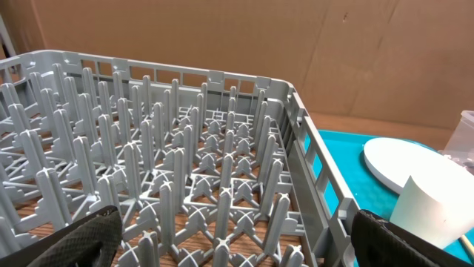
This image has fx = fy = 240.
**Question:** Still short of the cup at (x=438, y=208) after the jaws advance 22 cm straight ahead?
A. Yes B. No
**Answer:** B

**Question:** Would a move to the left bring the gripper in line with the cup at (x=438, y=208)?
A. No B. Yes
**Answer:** A

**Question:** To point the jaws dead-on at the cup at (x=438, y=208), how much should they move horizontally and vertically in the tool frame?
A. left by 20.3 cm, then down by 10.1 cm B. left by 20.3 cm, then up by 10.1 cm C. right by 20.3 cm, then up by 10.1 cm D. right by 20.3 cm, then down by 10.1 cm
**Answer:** D

